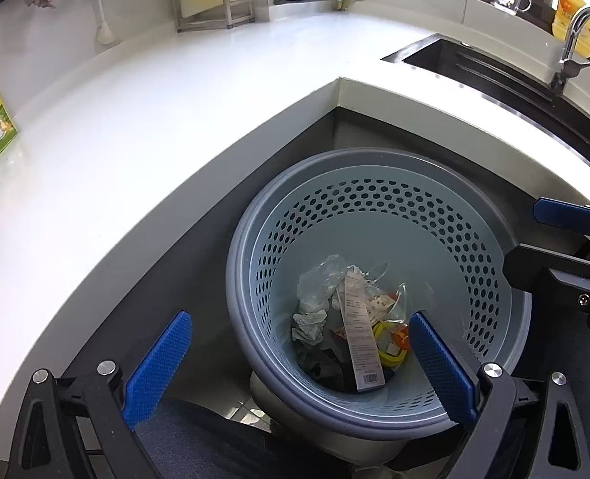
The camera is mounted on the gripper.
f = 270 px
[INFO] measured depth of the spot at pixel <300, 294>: 14.3 inches.
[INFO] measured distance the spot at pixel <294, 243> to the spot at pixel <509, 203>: 9.6 inches.
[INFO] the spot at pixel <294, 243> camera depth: 12.1 inches.
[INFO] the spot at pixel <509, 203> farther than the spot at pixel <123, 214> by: 2.9 inches.
